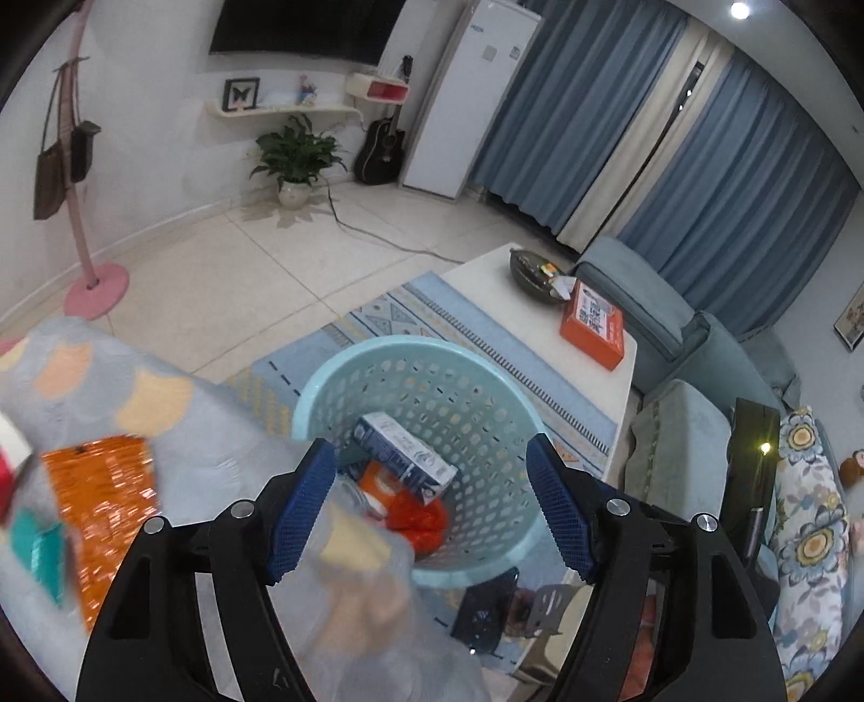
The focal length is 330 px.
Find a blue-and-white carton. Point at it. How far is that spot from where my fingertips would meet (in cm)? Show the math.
Where the fingertips would meet: at (432, 444), depth: about 13.1 cm
Blue-and-white carton: at (403, 457), depth: about 37.4 cm
Ahead = object depth - fingertip depth = 37.4 - 13.1 = 24.3 cm
Right of the fingertips: about -3.5 cm
Down from the fingertips: about 8.0 cm
Total distance = sqrt(ahead^2 + right^2 + down^2) = sqrt(24.3^2 + (-3.5)^2 + 8.0^2) = 25.8 cm
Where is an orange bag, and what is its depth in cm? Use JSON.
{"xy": [419, 519], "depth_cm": 39.7}
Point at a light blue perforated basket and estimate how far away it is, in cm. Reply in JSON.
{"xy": [422, 357], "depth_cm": 39.0}
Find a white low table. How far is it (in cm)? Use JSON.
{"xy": [540, 319], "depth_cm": 99.1}
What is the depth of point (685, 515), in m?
0.690
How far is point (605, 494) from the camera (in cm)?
7.8
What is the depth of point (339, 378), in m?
0.330
